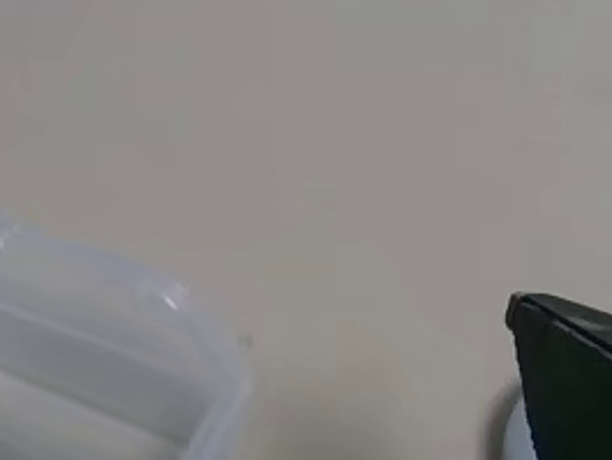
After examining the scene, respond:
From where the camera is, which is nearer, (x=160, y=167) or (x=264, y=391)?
(x=264, y=391)

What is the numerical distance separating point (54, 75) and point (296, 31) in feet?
0.270

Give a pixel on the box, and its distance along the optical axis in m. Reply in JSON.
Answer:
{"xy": [28, 324], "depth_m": 0.219}

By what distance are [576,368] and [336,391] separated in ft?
0.329

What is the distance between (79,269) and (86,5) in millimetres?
147

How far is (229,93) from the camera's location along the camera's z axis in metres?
0.290

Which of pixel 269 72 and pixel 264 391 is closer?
pixel 264 391

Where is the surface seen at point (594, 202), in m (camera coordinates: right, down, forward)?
(0.072, -0.007, 0.247)

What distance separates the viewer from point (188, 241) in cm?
24.4

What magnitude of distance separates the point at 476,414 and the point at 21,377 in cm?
10.6

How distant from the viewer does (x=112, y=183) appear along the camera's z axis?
263 millimetres

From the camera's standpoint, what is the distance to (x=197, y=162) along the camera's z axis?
0.268 metres

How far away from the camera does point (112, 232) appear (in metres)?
0.247

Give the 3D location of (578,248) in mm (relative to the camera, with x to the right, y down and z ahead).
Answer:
(65, 5, 236)

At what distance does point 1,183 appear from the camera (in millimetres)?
266

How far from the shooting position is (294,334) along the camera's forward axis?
221mm

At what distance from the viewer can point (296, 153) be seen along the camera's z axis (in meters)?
0.267
